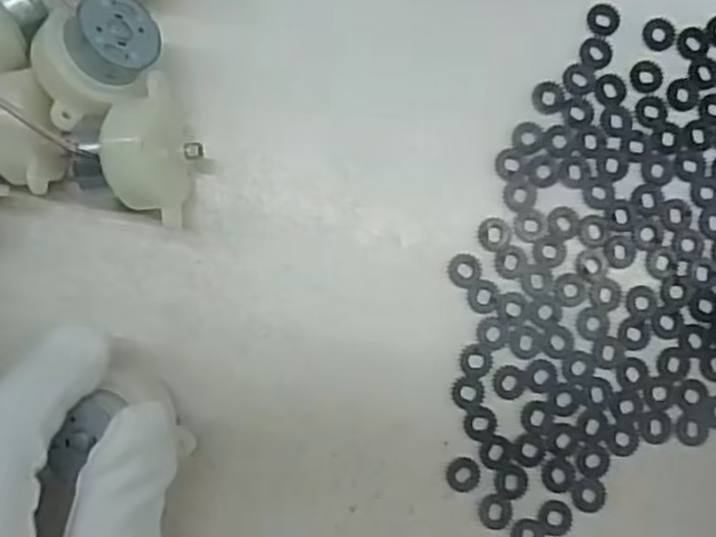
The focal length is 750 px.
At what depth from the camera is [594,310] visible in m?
0.239

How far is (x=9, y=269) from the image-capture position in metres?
0.236

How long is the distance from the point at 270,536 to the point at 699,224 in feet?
0.549

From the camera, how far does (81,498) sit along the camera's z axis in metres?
0.193

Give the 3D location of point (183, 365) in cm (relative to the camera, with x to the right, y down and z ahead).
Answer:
(-5.4, 3.0, 23.4)

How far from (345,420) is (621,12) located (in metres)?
0.159

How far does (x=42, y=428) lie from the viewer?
0.189 metres

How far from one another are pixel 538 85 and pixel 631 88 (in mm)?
31

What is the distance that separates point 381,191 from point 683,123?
0.330 ft

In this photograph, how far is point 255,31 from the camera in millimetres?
242

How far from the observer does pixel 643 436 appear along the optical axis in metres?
0.237

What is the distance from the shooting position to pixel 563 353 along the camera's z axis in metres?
0.238

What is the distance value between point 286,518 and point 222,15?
16.0 cm

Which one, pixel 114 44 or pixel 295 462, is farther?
pixel 295 462

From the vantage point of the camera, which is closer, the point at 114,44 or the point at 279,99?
the point at 114,44

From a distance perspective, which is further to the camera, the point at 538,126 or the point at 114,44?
the point at 538,126

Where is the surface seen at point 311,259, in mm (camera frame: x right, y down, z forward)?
(-15, -3, 239)

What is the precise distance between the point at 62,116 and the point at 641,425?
199 mm

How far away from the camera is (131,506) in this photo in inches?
7.64

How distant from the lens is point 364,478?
234mm

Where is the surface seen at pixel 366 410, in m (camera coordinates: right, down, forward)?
(0.003, 0.045, 0.237)
